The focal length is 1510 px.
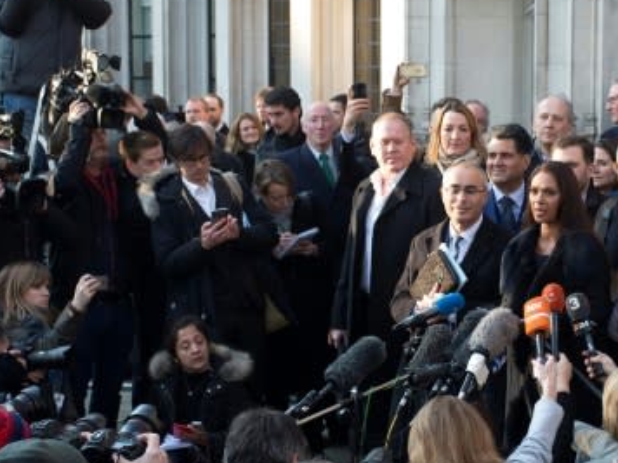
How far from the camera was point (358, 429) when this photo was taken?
20.4 feet

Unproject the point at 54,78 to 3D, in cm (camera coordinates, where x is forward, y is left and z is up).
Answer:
(727, 121, 73)

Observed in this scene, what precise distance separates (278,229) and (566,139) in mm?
1466

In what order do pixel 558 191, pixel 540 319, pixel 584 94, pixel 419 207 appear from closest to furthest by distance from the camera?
pixel 540 319 < pixel 558 191 < pixel 419 207 < pixel 584 94

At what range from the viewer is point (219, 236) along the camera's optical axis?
6788 mm

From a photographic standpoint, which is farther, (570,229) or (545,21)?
(545,21)

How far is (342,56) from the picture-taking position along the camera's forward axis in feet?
50.8

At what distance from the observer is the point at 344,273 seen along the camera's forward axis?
7.13 metres

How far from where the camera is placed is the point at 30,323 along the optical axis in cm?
623

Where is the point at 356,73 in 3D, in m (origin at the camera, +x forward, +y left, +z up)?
(15.54, -0.49, 1.63)

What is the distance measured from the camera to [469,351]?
4.85 metres

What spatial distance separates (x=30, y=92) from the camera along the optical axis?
304 inches

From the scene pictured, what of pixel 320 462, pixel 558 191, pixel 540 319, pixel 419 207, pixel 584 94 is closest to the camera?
pixel 320 462

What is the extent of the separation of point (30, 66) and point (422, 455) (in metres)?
4.10

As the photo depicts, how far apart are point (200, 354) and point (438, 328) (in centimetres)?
114

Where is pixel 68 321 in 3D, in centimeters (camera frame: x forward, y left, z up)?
(650, 101, -38)

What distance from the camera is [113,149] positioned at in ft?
24.8

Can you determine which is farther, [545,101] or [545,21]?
[545,21]

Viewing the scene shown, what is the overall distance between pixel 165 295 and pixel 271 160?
0.86 m

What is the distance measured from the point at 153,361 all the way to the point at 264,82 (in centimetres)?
1062

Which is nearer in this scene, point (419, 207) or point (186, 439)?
point (186, 439)

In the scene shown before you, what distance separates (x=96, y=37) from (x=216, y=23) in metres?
2.82

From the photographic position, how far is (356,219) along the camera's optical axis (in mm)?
7146
